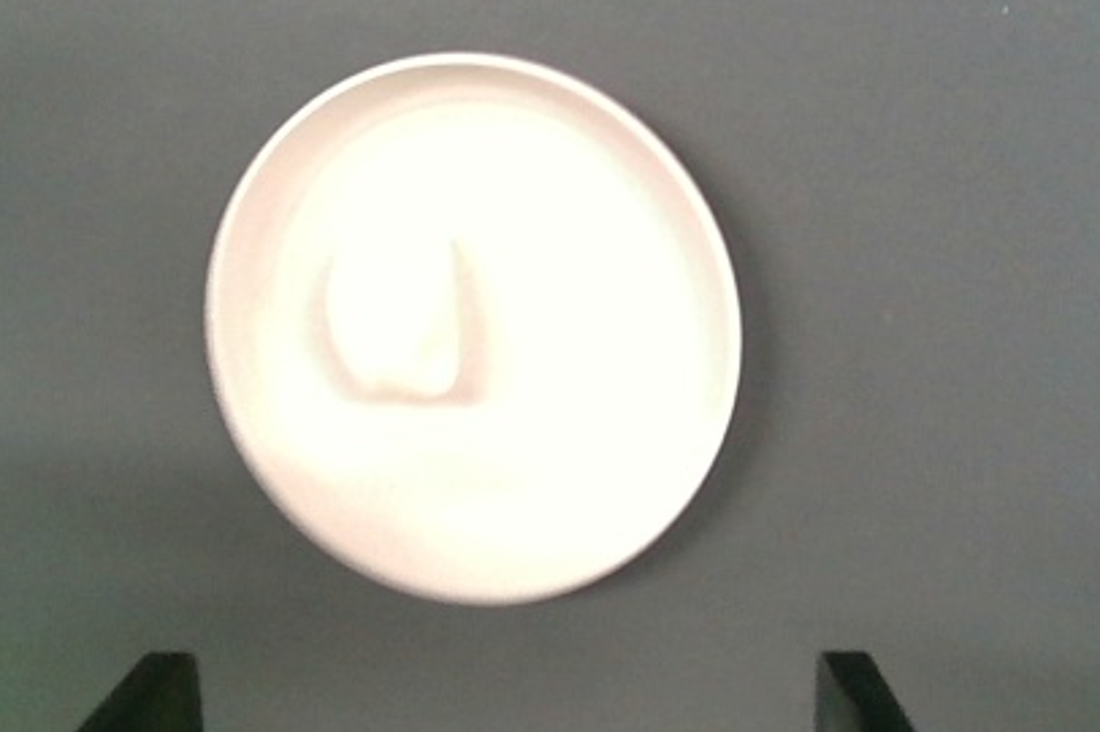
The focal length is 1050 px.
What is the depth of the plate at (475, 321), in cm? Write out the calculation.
Real size ~ 19.6 cm
Edges: (278, 133), (669, 524)
Size in pixels = sqrt((669 - 278)**2 + (524 - 133)**2) = 553 px
Distance from the camera = focal length * real size / size in pixels = 1050 * 19.6 / 553 = 37.2 cm
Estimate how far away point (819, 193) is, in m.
0.361
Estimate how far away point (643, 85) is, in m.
0.368
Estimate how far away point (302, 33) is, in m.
0.389
